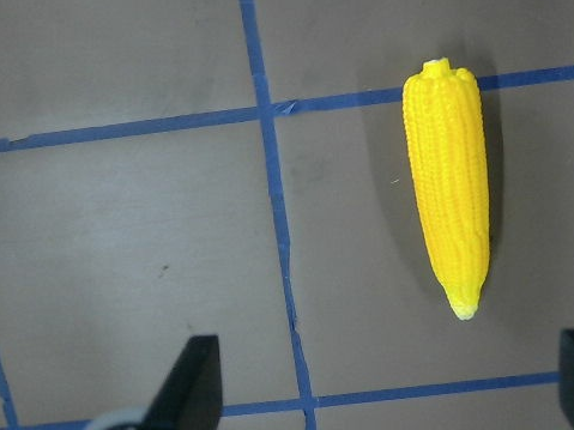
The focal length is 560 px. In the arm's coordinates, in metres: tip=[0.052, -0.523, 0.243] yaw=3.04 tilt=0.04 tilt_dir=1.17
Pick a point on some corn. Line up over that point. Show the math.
Corn: at (442, 100)
Where the gripper would land: (368, 175)
Error right in the picture ≈ 0.046 m
Error up in the picture ≈ 0.057 m
Picture right, in the arm's axes = (cos(yaw), sin(yaw)) = (cos(3.04), sin(3.04)) = (-0.995, 0.101)
Picture up, in the arm's axes = (-sin(yaw), cos(yaw)) = (-0.101, -0.995)
Move = error right × picture right + error up × picture up = 0.046 × (-0.995, 0.101) + 0.057 × (-0.101, -0.995) = (-0.052, -0.052) m
New position = tip + move = (0.052, -0.523) + (-0.052, -0.052) = (0.000, -0.575) m
Length of the move = √((-0.052)² + (-0.052)²) = 0.074 m
Lined up to begin with (within 0.02 m)? 0.074 ≥ 0.02, so no
